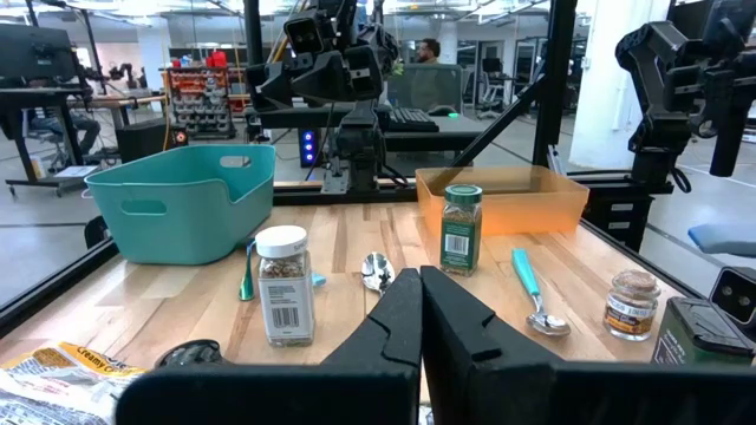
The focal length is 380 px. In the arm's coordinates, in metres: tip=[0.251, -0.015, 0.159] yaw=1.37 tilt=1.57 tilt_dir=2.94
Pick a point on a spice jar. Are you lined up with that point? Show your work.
Spice jar: pixel (285, 279)
Spot straight below the gripper: below the image
Offset right in the image ~ -0.097 m
Offset up in the image ~ 0.199 m
Image right, in the arm's axes = (cos(yaw), sin(yaw)) = (cos(1.37), sin(1.37)) = (0.199, 0.980)
Image up, in the arm's axes = (-sin(yaw), cos(yaw)) = (-0.980, 0.199)
Move = offset right * image right + offset up * image up = -0.097 * (0.199, 0.980) + 0.199 * (-0.980, 0.199) = (-0.214, -0.055) m
New position = tip + move = (0.251, -0.015) + (-0.214, -0.055) = (0.037, -0.070) m
Distance to move = sqrt((-0.214)**2 + (-0.055)**2) = 0.221 m
Lined up (within 0.02 m)? 0.221 >= 0.02, so no
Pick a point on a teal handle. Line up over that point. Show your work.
Teal handle: pixel (521, 261)
Spot straight below the gripper: below the image
Offset right in the image ~ 0.163 m
Offset up in the image ~ 0.338 m
Image right, in the arm's axes = (cos(yaw), sin(yaw)) = (cos(1.37), sin(1.37)) = (0.199, 0.980)
Image up, in the arm's axes = (-sin(yaw), cos(yaw)) = (-0.980, 0.199)
Move = offset right * image right + offset up * image up = 0.163 * (0.199, 0.980) + 0.338 * (-0.980, 0.199) = (-0.299, 0.227) m
New position = tip + move = (0.251, -0.015) + (-0.299, 0.227) = (-0.048, 0.212) m
Distance to move = sqrt((-0.299)**2 + 0.227**2) = 0.375 m
Already lined up (within 0.02 m)? 0.375 >= 0.02, so no
